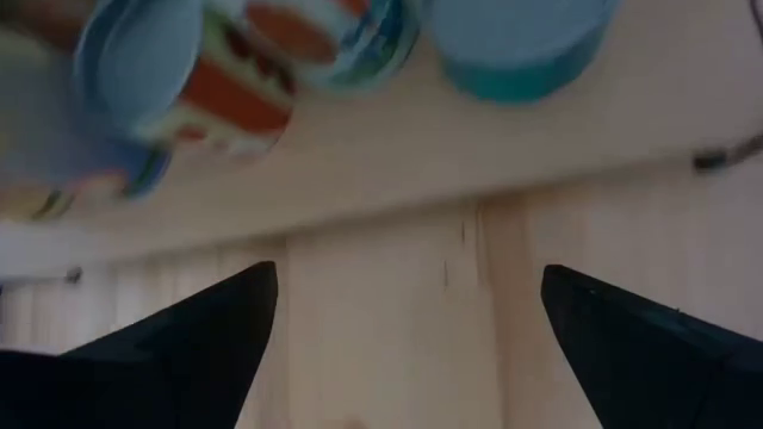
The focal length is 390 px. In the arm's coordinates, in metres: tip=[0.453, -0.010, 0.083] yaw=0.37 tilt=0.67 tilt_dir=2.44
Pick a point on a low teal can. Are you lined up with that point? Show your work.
Low teal can: pixel (518, 45)
Spot straight below the gripper: (468, 293)
Offset right in the picture ≈ 0.032 m
Offset up in the picture ≈ 0.072 m
Picture right, in the arm's axes = (cos(yaw), sin(yaw)) = (cos(0.37), sin(0.37)) = (0.932, 0.362)
Picture up, in the arm's axes = (-sin(yaw), cos(yaw)) = (-0.362, 0.932)
Move = offset right × picture right + offset up × picture up = 0.032 × (0.932, 0.362) + 0.072 × (-0.362, 0.932) = (0.004, 0.079) m
Target = tip + move = (0.453, -0.010) + (0.004, 0.079) = (0.457, 0.069) m
Distance to move = √(0.004² + 0.079²) = 0.079 m
Lined up (within 0.02 m)? 0.079 ≥ 0.02, so no
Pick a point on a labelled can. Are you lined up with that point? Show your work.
Labelled can: pixel (60, 155)
Spot straight below the gripper: (468, 293)
Offset right in the picture ≈ -0.153 m
Offset up in the picture ≈ 0.057 m
Picture right, in the arm's axes = (cos(yaw), sin(yaw)) = (cos(0.37), sin(0.37)) = (0.932, 0.362)
Picture up, in the arm's axes = (-sin(yaw), cos(yaw)) = (-0.362, 0.932)
Move = offset right × picture right + offset up × picture up = -0.153 × (0.932, 0.362) + 0.057 × (-0.362, 0.932) = (-0.163, -0.002) m
Target = tip + move = (0.453, -0.010) + (-0.163, -0.002) = (0.290, -0.012) m
Distance to move = √((-0.163)² + (-0.002)²) = 0.163 m
Lined up (within 0.02 m)? 0.163 ≥ 0.02, so no
